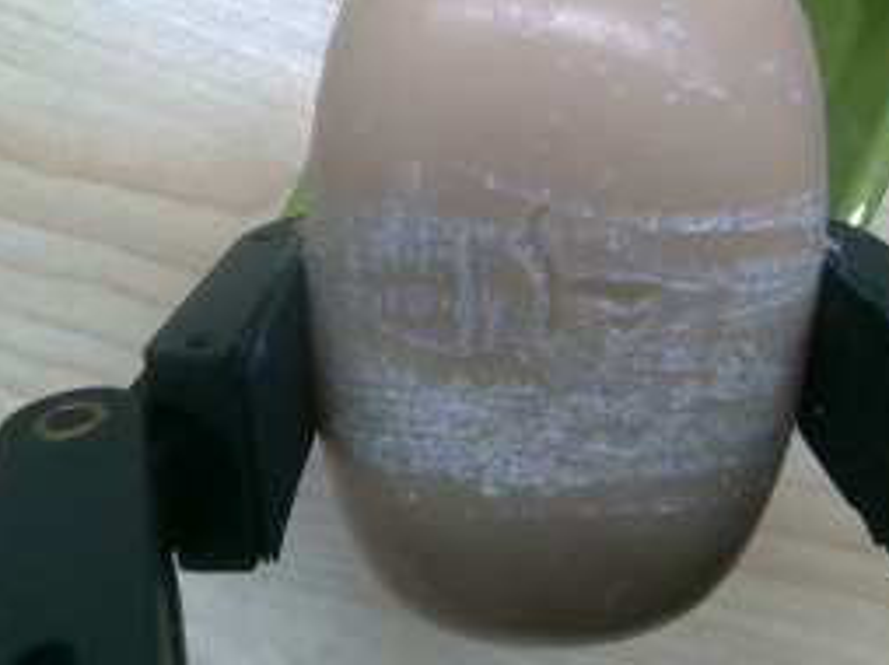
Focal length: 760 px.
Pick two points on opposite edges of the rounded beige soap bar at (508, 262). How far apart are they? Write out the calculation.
Actual size ≈ 5.1 cm
Endpoints: (306, 262), (820, 262)
Size in pixels = 820 - 306 = 514 px
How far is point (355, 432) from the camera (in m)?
0.08
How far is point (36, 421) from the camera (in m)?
0.06
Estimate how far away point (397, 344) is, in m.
0.07
